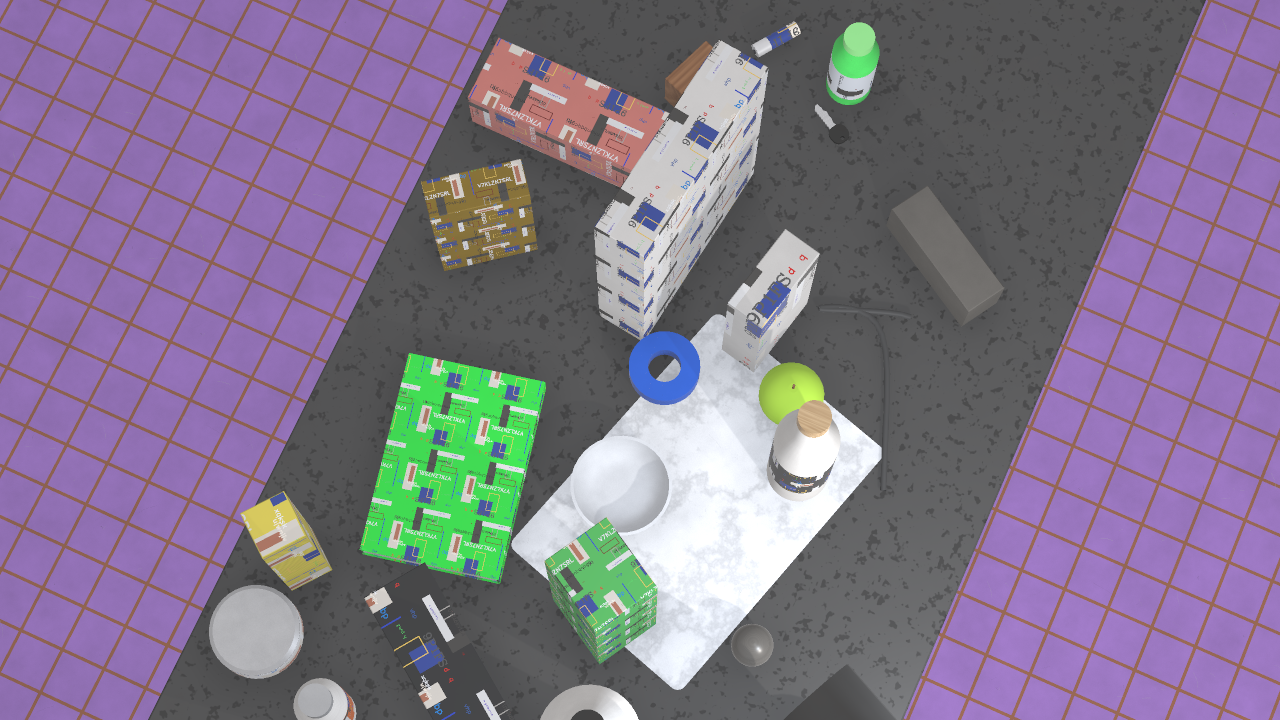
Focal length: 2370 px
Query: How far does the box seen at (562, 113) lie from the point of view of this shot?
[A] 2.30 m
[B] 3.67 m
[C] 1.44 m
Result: A
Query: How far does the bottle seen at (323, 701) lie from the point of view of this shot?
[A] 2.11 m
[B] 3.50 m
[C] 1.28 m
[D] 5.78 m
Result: A
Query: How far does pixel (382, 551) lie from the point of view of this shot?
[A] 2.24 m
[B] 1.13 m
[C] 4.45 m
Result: A
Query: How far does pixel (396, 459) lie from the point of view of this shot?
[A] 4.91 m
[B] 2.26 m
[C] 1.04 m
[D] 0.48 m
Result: B
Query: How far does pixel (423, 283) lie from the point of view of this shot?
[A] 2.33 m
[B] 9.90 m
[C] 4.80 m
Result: A
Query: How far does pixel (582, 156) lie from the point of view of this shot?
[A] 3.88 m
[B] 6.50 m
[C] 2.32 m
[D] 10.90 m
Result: C
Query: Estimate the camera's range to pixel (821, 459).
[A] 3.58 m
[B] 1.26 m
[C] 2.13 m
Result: C
